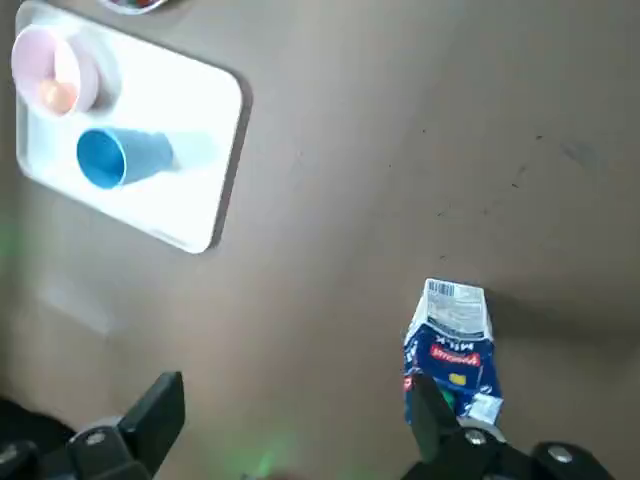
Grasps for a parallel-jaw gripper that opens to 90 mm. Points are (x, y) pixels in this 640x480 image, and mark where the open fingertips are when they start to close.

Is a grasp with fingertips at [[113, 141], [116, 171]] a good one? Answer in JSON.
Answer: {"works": false, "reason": "misses"}

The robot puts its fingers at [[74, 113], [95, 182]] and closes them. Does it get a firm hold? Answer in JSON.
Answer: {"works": false, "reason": "slips"}

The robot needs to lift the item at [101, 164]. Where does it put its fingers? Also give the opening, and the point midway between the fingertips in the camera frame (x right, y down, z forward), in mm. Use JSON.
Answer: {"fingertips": [[110, 120], [127, 191]], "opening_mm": 90, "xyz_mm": [-260, -109, 494]}

